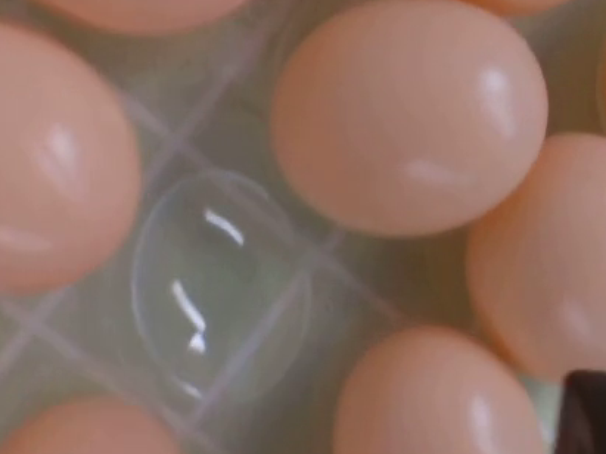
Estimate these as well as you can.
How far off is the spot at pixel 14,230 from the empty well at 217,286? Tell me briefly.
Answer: My estimate is 2.2 inches.
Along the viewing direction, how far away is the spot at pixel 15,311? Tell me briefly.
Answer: The depth is 7.6 inches.
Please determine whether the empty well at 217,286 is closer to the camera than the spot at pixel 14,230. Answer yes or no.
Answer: No
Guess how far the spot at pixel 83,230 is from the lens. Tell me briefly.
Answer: Maybe 6.2 inches.
